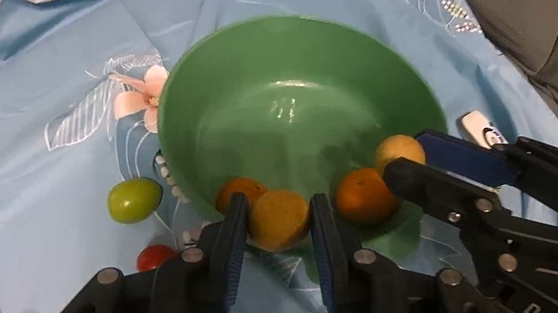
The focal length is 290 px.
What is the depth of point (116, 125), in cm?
22.0
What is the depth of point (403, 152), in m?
0.124
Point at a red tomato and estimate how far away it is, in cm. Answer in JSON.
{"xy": [151, 257], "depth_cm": 16.0}
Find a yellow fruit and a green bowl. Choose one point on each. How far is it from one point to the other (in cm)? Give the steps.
Yellow fruit: pixel (280, 211), depth ≈ 10.5 cm
Green bowl: pixel (290, 102), depth ≈ 27.4 cm
Difference across the image ≈ 5.8 cm
Depth difference = 27.4 - 10.5 = 16.9 cm
Total distance = sqrt(difference across the image^2 + depth difference^2) = sqrt(5.8^2 + 16.9^2) = 17.9 cm
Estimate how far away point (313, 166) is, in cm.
24.1
